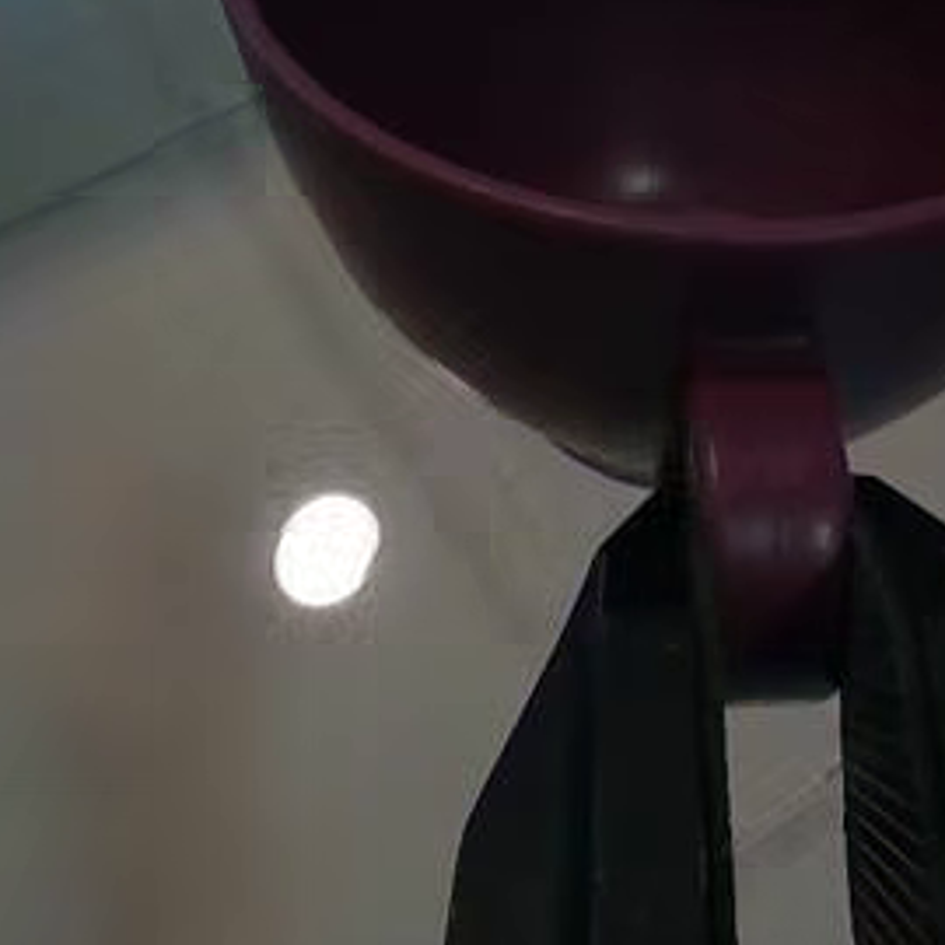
- in terms of distance from the camera, is the purple cup farther or closer than the cup handle?
= farther
- Is the cup handle down or up from the purple cup, going by the image?
= down
- Must the purple cup go left or right to be in the horizontal centre of the picture?
= left
